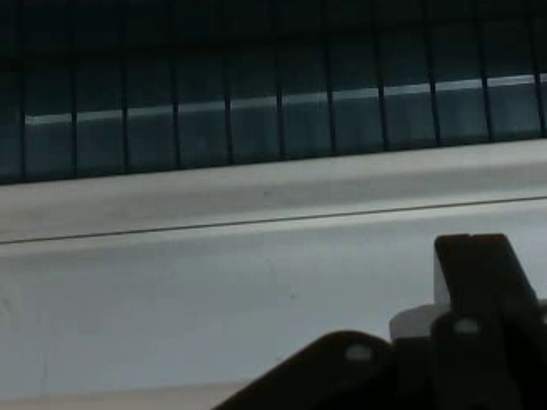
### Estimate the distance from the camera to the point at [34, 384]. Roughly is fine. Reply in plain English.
That's 51 cm.

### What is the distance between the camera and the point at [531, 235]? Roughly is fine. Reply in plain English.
The point at [531, 235] sits about 50 cm away.

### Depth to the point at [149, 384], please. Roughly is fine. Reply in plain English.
The depth is 50 cm.

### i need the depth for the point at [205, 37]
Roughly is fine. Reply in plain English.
51 cm or so.

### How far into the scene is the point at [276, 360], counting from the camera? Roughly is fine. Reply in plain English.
Somewhere near 50 cm.

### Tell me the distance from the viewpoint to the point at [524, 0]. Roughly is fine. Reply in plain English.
It's 50 cm away.

